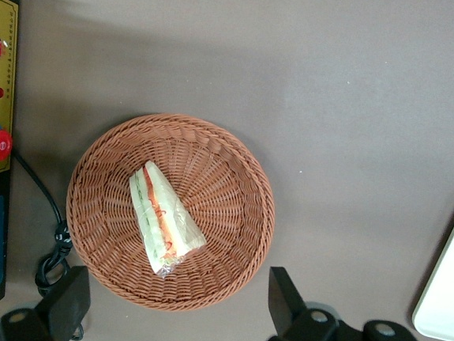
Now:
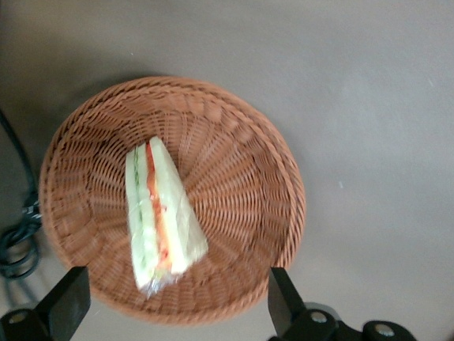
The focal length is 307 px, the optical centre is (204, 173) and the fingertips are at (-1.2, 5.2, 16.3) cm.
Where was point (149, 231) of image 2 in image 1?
[155, 230]
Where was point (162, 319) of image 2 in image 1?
[179, 307]
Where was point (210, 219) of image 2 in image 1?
[203, 218]
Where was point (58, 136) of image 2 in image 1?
[76, 173]
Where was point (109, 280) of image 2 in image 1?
[132, 282]
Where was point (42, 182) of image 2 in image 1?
[68, 211]
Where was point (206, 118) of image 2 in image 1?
[185, 139]
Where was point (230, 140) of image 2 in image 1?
[206, 153]
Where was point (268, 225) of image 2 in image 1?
[249, 213]
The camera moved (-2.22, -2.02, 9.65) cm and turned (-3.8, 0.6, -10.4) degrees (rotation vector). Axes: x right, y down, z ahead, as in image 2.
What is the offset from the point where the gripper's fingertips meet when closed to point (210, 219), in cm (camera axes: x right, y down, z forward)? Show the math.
In image 1: (203, 218)
Lens distortion: small
With the camera's turn undone = (203, 218) rotated by (3.8, -0.6, 10.4) degrees = (194, 196)
Parallax in y = 196 - 219 = -23 px
Pixels from centre = 196 - 173 = 23 px
Depth = (focal length * move down - pixels from centre * move ahead) / parallax = (307 * (-2.02) - 23 * 9.65) / (-23) = (-620.14 - 221.95) / (-23) = -842.09 / (-23) = 36.6 cm
Right of the camera = (x - centre x) * depth / focal length = (210 - 204) * 36.6 / 307 = 0.7 cm
Down from the camera = (y - centre y) * depth / focal length = (219 - 173) * 36.6 / 307 = 5.5 cm
From the fingertips = (right, down, depth) - fingertips = (0.7, 5.5, 36.6) - (-1.2, 5.2, 16.3) = (1.9, 0.3, 20.3) cm
Is that point where the fingertips would close? no
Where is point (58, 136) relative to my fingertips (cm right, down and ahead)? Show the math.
In image 1: (76, 173)
Lens distortion: small
With the camera's turn undone = (76, 173) rotated by (3.8, -0.6, 10.4) degrees = (76, 129)
Parallax in x = 76 - 58 = 18 px
Pixels from centre = 76 - 204 = -128 px
Depth = (focal length * move right - pixels from centre * move ahead) / parallax = (307 * (-2.22) - (-128) * 9.65) / 18 = (-681.54 - (-1235.2)) / 18 = 553.66 / 18 = 30.8 cm
Right of the camera = (x - centre x) * depth / focal length = (58 - 204) * 30.8 / 307 = -14.6 cm
Down from the camera = (y - centre y) * depth / focal length = (136 - 173) * 30.8 / 307 = -3.7 cm
From the fingertips = (right, down, depth) - fingertips = (-14.6, -3.7, 30.8) - (-1.2, 5.2, 16.3) = (-13.4, -8.9, 14.5) cm
Is that point where the fingertips would close? no
